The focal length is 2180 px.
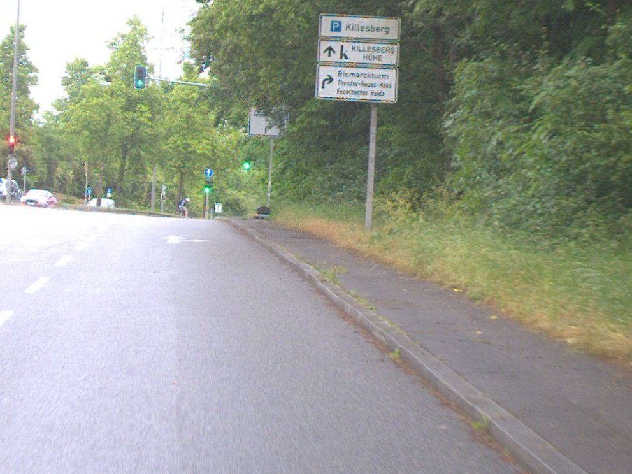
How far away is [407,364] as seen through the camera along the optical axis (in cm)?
1582

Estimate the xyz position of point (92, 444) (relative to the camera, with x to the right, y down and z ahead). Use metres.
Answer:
(-1.15, 1.05, 11.17)

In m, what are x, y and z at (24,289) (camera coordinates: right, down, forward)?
(-3.06, 0.55, 22.86)

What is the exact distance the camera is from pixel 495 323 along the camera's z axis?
1846 cm

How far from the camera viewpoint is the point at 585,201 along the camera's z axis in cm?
2340

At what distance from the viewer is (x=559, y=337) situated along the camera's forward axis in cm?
1698

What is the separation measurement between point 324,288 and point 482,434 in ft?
41.6

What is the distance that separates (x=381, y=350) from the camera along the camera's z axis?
1679cm

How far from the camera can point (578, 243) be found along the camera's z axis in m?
20.3

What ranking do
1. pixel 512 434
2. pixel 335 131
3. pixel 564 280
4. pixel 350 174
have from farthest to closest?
pixel 335 131
pixel 350 174
pixel 564 280
pixel 512 434

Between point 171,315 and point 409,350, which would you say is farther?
point 171,315

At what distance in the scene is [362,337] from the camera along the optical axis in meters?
18.0

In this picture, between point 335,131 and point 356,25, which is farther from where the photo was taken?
point 335,131

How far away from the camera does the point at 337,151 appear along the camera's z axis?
200 feet

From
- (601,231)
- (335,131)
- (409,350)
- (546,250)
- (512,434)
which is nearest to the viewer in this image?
(512,434)

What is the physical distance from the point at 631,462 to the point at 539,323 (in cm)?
810

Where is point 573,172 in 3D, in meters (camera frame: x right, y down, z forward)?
(2.81, -0.69, 23.96)

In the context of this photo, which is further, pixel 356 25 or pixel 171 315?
pixel 356 25

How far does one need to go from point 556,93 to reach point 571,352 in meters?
8.13

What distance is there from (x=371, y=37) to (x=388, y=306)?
2058cm

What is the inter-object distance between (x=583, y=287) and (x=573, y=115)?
20.3 ft

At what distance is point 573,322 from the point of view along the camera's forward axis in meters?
16.9

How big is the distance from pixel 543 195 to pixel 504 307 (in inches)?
199
